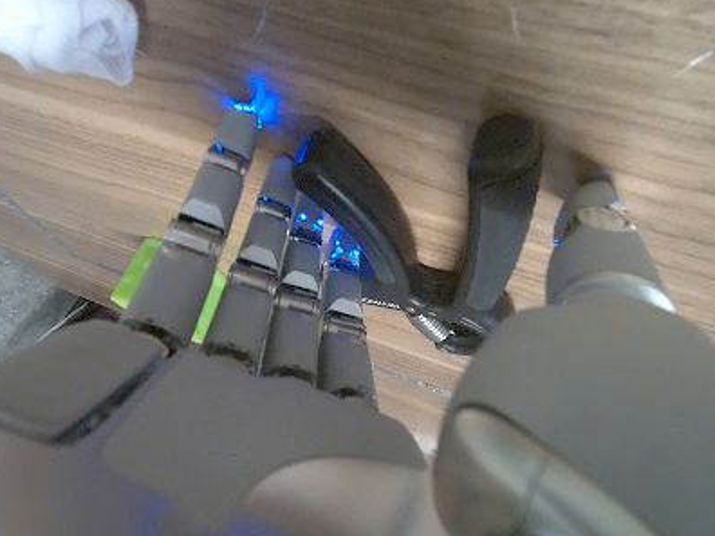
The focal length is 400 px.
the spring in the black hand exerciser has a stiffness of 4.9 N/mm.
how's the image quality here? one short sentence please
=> it's a bit soft and grainy, with bright blue glare spots near the fingertips.
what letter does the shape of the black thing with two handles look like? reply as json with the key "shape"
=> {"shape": "V"}
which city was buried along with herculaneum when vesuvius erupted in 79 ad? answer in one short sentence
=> pompeii was buried in that eruption.
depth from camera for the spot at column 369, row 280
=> About 194 mm.
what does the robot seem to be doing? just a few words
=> reaching for a hand gripper
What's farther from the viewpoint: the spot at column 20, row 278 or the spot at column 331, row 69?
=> The spot at column 20, row 278.
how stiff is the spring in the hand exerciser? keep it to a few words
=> 4.9 N/mm
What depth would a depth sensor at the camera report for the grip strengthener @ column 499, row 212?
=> About 123 mm.
